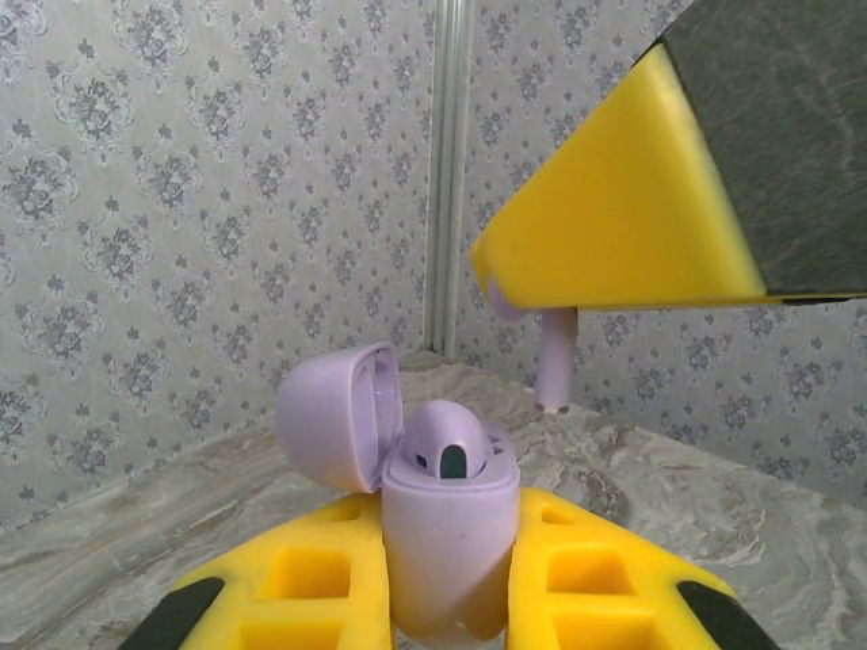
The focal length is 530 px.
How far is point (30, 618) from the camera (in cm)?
39.5
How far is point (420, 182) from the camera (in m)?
0.841
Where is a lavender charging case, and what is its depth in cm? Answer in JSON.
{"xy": [443, 470], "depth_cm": 7.3}
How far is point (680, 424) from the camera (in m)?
0.744
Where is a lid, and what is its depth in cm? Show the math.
Location: (339, 398)
Edge pixels: (339, 351), (339, 488)
Size in pixels = 488 - 351 = 137 px
Real size ~ 2.0 cm
Distance from the camera = focal length * real size / size in pixels = 530 * 2.0 / 137 = 7.7 cm
